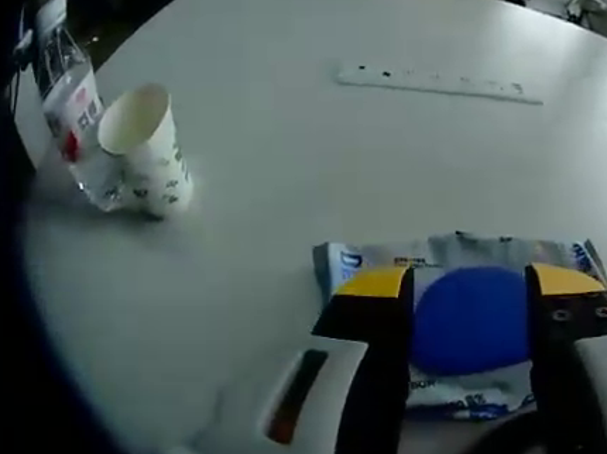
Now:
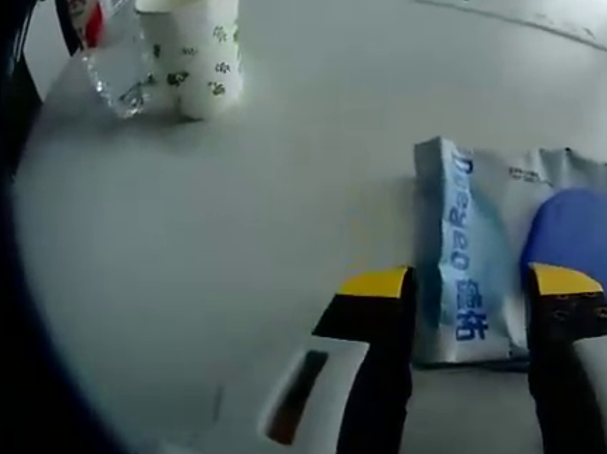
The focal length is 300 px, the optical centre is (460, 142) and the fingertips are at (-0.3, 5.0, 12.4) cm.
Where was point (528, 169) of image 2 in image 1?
[414, 257]
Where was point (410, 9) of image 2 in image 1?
[336, 93]
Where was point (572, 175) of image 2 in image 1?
[464, 255]
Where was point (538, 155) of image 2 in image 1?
[427, 243]
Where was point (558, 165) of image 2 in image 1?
[448, 248]
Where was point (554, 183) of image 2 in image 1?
[444, 265]
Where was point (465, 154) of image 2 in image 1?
[353, 251]
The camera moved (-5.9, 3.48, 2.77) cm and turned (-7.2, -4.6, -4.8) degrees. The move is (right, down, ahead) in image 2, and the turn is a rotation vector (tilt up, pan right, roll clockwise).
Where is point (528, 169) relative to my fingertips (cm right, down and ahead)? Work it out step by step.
Match in image 1: (414, 257)
Lens distortion: small
Corrected for the turn = (414, 257) rotated by (7.2, 4.6, 4.8) degrees = (432, 212)
Parallax in x = 432 − 528 = -96 px
Pixels from centre = 432 − 460 = -28 px
Depth = (focal length × move right − pixels from centre × move ahead) / parallax = (300 × (-5.9) − (-28) × 2.77) / (-96) = (-1770 − (-77.56)) / (-96) = -1692.44 / (-96) = 17.6 cm
Right of the camera = (x − centre x) × depth / focal length = (528 − 460) × 17.6 / 300 = 4.0 cm
Down from the camera = (y − centre y) × depth / focal length = (169 − 142) × 17.6 / 300 = 1.6 cm
From the fingertips = (right, down, depth) − fingertips = (4.0, 1.6, 17.6) − (-0.3, 5.0, 12.4) = (4.3, -3.4, 5.2) cm
Between the fingers? no
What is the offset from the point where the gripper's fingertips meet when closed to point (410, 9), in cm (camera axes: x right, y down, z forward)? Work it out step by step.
Match in image 1: (336, 93)
Lens distortion: too large to triangulate
Depth ≈ 27.4 cm
Right of the camera ≈ -5.0 cm
Down from the camera ≈ -13.3 cm
From the fingertips = (right, down, depth) − fingertips = (-5.0, -13.3, 27.4) − (-0.3, 5.0, 12.4) = (-4.7, -18.3, 15.0) cm
Between the fingers? no
